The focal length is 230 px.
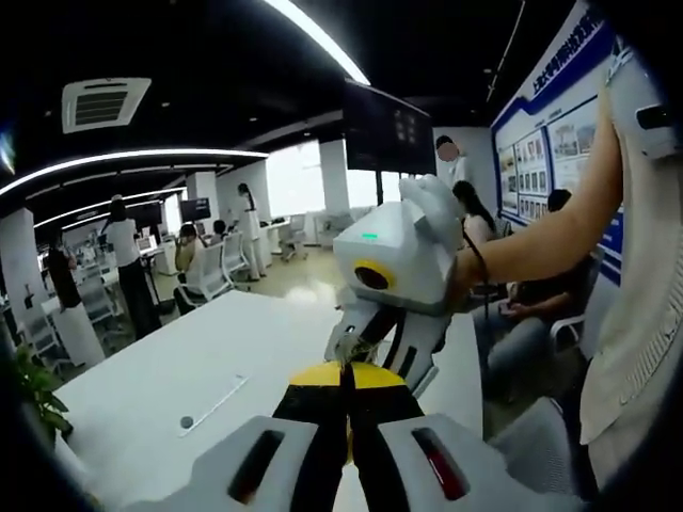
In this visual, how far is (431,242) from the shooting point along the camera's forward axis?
0.400 ft

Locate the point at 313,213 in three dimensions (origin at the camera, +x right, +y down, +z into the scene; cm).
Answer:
(-73.5, -95.5, 501.3)

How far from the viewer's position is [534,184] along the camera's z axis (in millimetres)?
1936

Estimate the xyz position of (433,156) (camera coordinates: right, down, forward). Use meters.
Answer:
(0.458, -0.520, 1.032)

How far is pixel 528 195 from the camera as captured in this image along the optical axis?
214.5cm

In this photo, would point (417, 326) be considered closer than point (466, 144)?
Yes

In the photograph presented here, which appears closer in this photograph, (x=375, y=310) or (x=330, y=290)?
(x=375, y=310)

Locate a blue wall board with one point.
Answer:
[551, 140]

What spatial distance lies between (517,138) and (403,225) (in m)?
3.57

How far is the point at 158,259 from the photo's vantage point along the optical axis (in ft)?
14.49

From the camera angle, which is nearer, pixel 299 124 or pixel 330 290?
pixel 330 290

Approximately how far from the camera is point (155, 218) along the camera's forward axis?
2375 millimetres

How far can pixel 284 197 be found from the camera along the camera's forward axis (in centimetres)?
541.5

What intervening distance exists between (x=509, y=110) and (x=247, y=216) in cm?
446.1

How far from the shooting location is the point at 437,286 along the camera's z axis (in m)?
0.12

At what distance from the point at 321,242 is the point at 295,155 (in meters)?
2.32

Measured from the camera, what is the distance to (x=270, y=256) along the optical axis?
4513 millimetres

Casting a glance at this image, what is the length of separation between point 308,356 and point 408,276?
22.49 inches
